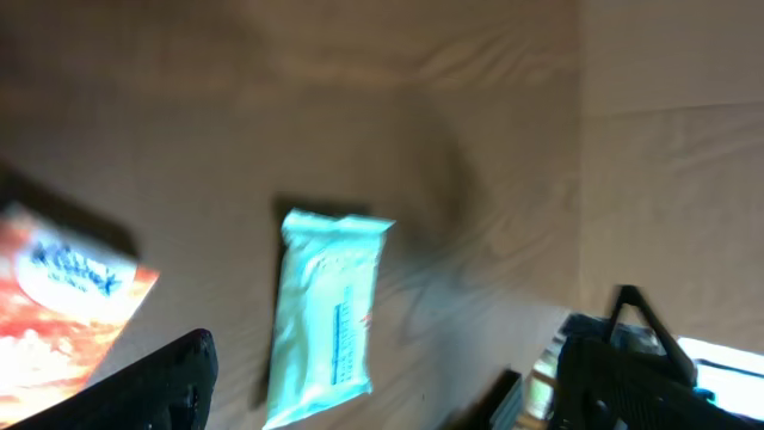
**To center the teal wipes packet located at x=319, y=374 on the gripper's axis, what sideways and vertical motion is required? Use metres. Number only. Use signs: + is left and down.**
[+0.041, +0.128]

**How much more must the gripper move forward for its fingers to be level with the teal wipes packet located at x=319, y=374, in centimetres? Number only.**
10.7

